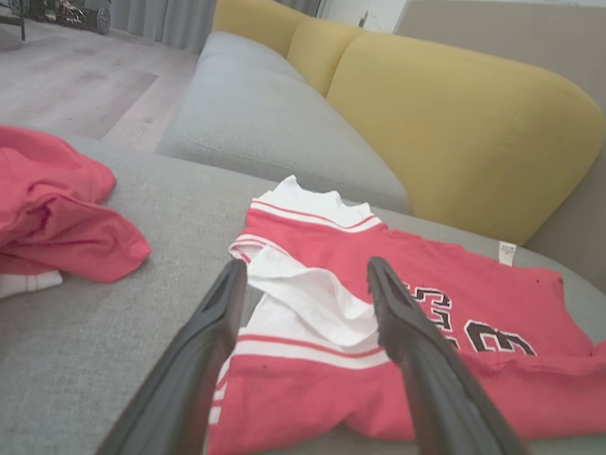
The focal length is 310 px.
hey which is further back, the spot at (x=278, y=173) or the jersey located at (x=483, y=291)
The farther one is the spot at (x=278, y=173).

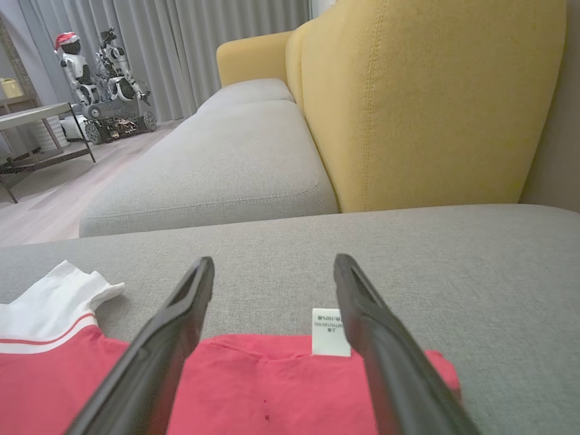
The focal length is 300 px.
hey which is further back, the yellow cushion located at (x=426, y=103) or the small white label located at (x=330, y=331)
The farther one is the yellow cushion.

